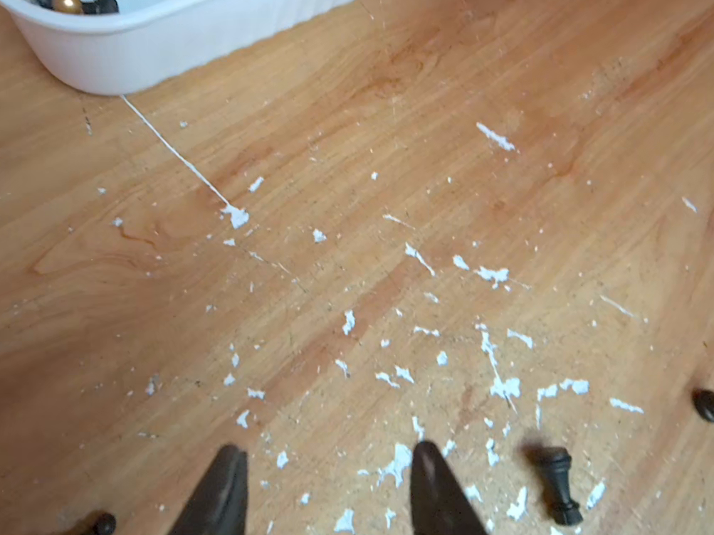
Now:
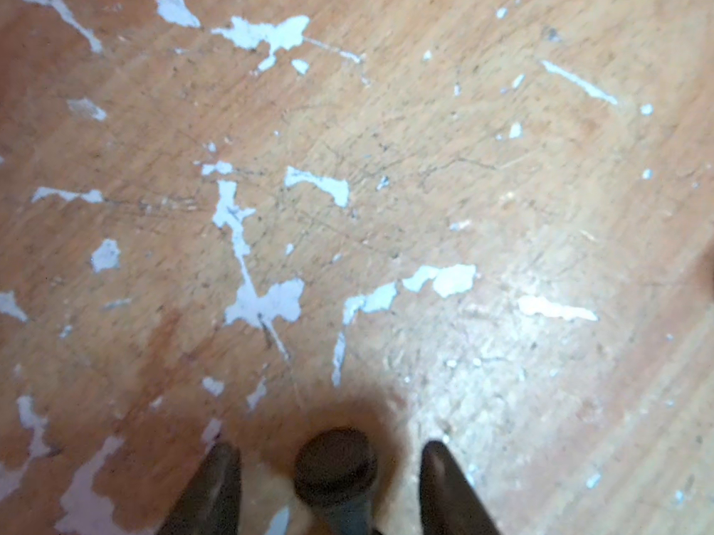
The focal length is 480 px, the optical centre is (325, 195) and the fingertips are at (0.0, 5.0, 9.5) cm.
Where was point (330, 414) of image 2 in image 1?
[538, 442]
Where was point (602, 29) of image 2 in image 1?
[621, 284]
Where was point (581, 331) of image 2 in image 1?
[638, 417]
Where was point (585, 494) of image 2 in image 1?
[656, 501]
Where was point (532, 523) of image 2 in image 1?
[634, 512]
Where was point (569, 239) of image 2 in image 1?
[625, 373]
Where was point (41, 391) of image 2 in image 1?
[421, 415]
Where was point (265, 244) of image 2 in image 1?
[502, 361]
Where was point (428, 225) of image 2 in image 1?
[565, 360]
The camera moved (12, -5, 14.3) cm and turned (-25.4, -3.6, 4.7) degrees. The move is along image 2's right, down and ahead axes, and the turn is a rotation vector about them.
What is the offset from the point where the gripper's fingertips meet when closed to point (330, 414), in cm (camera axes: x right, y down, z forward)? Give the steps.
In image 1: (538, 442)
Lens distortion: small
With the camera's turn undone = (538, 442) rotated by (25.4, 3.6, -4.7) degrees = (560, 197)
Disparity in x = 560 - 330 = 230 px
Pixels from centre = 560 - 325 = 235 px
Depth = (focal length × move right - pixels from centre × move ahead) / disparity = (480 × 12 - 235 × 14.3) / 230 = (5760 - 3360.5) / 230 = 2399.5 / 230 = 10.4 cm
Right of the camera ≈ 0.1 cm
Down from the camera ≈ 4.4 cm
Offset = (right, down, depth) - fingertips = (0.1, 4.4, 10.4) - (0.0, 5.0, 9.5) = (0.1, -0.6, 0.9) cm
Between the fingers? maybe
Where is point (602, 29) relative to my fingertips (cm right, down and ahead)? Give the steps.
In image 1: (621, 284)
Lens distortion: small
With the camera's turn undone = (621, 284) rotated by (25.4, 3.6, -4.7) degrees = (672, 38)
Disparity in x = 672 - 602 = 70 px
Pixels from centre = 672 - 325 = 347 px
Depth = (focal length × move right - pixels from centre × move ahead) / disparity = (480 × 12 - 347 × 14.3) / 70 = (5760 - 4962.1) / 70 = 797.9 / 70 = 11.4 cm
Right of the camera ≈ 6.6 cm
Down from the camera ≈ -3.7 cm
Offset = (right, down, depth) - fingertips = (6.6, -3.7, 11.4) - (0.0, 5.0, 9.5) = (6.6, -8.7, 1.9) cm
Between the fingers? no
